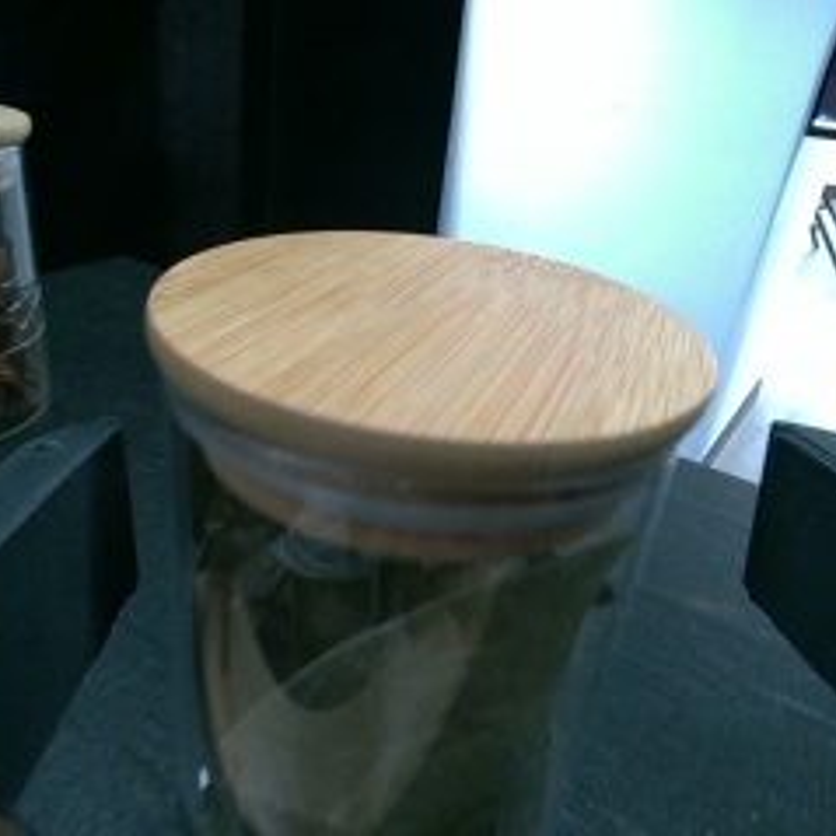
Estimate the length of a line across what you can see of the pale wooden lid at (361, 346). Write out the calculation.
Real size: about 5.8 cm
Edges: (150, 315), (703, 398)
Apparent size = sqrt((703 - 150)^2 + (398 - 315)^2) = 559 px
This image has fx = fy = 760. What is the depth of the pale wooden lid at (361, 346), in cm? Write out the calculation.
Distance = focal length * real size / apparent size = 760 * 5.8 / 559 = 7.9 cm
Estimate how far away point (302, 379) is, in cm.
7.5
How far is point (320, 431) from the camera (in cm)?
7.0
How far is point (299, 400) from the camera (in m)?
0.071
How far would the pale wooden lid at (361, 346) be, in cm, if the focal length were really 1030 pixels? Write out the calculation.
Distance = focal length * real size / apparent size = 1030 * 5.8 / 559 = 10.7 cm
